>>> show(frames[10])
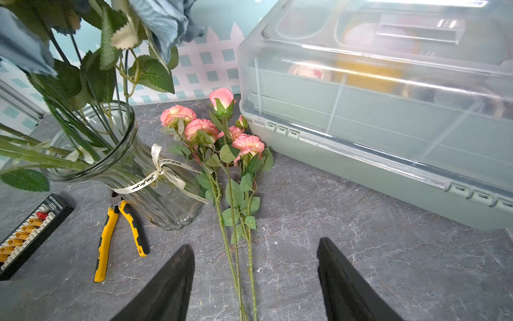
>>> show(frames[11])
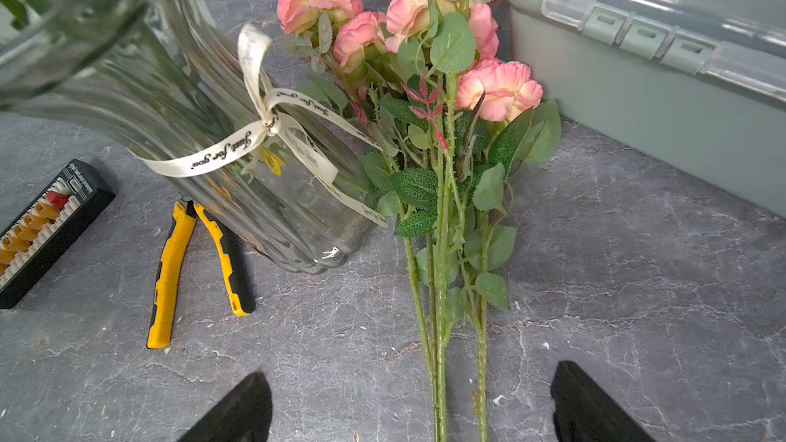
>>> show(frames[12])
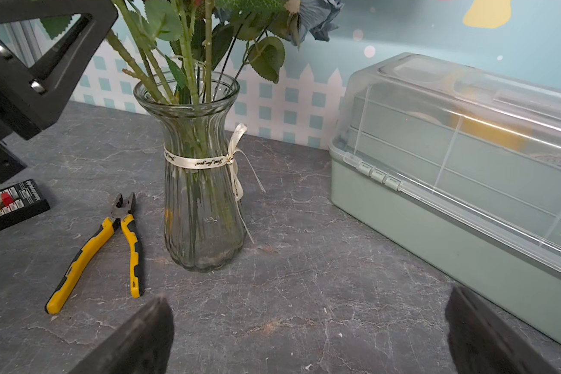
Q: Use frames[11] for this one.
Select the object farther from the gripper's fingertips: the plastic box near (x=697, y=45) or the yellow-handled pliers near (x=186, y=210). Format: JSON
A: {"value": "yellow-handled pliers"}
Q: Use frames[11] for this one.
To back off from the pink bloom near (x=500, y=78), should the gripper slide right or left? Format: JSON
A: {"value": "left"}
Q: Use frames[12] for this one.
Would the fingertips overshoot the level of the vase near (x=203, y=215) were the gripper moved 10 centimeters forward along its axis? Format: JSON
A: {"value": false}
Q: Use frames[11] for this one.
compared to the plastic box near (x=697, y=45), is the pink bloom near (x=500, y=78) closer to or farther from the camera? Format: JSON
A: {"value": "farther"}
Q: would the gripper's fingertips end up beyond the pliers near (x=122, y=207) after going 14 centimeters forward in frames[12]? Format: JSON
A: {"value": false}
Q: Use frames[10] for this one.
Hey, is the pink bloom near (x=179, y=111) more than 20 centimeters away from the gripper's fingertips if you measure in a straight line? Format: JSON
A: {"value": true}
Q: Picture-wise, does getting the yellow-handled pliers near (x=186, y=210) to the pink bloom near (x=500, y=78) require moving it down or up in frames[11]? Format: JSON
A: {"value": "up"}
